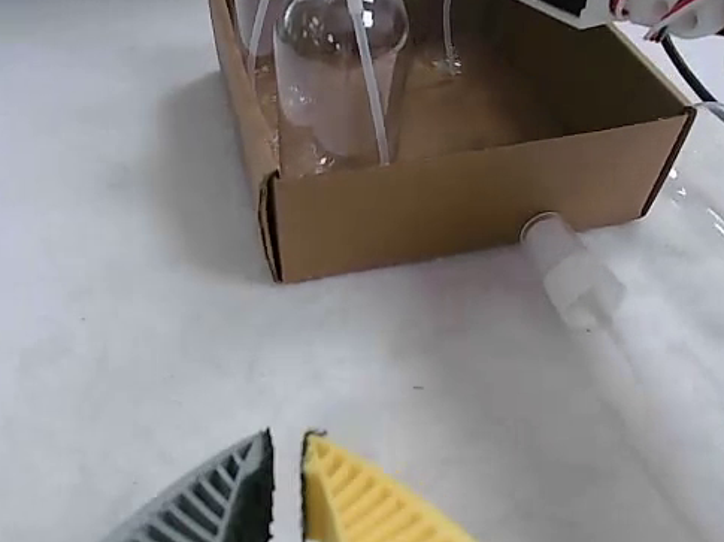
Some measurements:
1. Can you tell me which is farther away, the spot at column 51, row 184 or the spot at column 490, row 114? Reply in plain English.
The spot at column 490, row 114 is the farther one.
2. Can you tell me which is farther away, the spot at column 462, row 103 or the spot at column 632, row 200? Reply in plain English.
The spot at column 462, row 103 is the farther one.
3. Taking depth into account, what's the distance between the spot at column 462, row 103 and the spot at column 112, row 257? I need it in inches. Reply in plain English.
roughly 7.3 inches
4. For this image, determine the depth of the spot at column 214, row 166. I need it in inches. Reply in plain English.
It's roughly 11.9 inches from the lens.
5. Compute the depth of the spot at column 112, row 257 in camera coordinates. I need it in inches. Reply in plain English.
Somewhere near 10.4 inches.
6. the depth at the spot at column 182, row 182? I need it in inches. Reply in plain English.
Roughly 11.6 inches.
